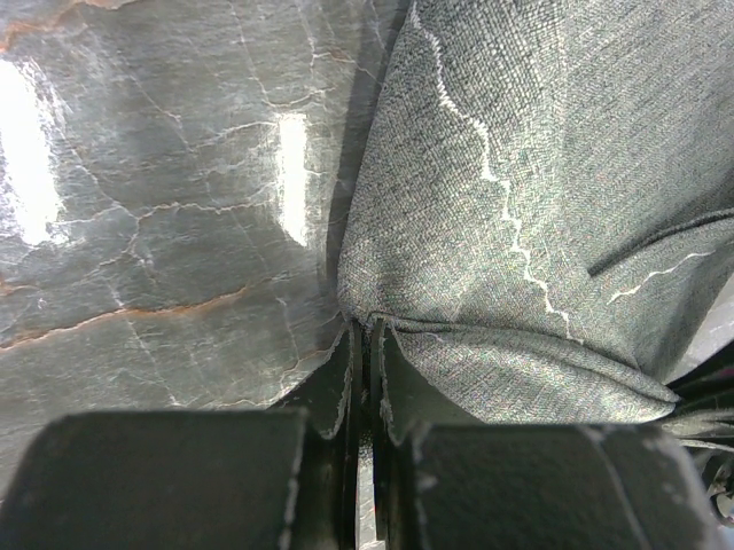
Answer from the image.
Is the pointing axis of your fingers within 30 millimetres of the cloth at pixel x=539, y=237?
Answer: no
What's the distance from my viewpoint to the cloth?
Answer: about 158 millimetres
